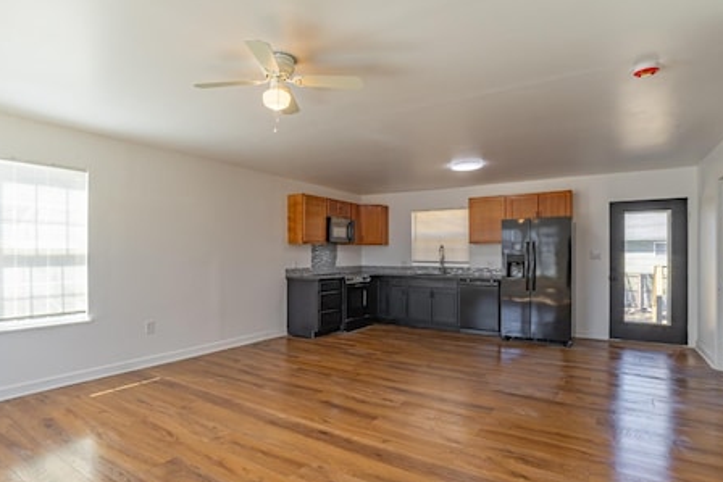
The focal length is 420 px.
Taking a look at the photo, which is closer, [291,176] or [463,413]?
[463,413]

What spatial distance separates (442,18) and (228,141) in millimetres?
2777

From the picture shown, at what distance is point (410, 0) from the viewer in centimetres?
197

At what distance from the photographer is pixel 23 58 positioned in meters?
2.39

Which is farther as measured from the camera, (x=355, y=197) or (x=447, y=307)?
(x=355, y=197)

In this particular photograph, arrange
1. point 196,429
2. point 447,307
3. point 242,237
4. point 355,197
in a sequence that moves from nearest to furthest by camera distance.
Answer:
1. point 196,429
2. point 242,237
3. point 447,307
4. point 355,197

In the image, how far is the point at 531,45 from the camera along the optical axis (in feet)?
7.93

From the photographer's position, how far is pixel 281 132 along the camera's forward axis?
4012 millimetres

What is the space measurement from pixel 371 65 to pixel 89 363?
3.75 m

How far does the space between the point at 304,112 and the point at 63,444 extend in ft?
9.60

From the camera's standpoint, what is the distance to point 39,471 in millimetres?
2147

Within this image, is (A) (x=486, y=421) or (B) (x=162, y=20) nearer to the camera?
(B) (x=162, y=20)

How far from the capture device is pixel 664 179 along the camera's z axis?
5897mm

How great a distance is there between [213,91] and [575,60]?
2334 mm

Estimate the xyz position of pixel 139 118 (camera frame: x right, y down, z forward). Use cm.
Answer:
(-193, -105, 350)

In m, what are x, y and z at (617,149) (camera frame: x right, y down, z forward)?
(2.72, -0.97, 4.73)

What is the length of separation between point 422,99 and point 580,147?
2.32 meters

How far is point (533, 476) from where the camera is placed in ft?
7.50

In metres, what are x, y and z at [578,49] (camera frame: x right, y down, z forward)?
(1.20, -1.07, 2.47)

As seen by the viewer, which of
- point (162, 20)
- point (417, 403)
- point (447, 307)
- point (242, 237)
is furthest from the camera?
point (447, 307)

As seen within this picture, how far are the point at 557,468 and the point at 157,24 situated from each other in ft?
10.6

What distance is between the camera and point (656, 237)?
593cm

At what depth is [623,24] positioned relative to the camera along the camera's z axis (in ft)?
7.36
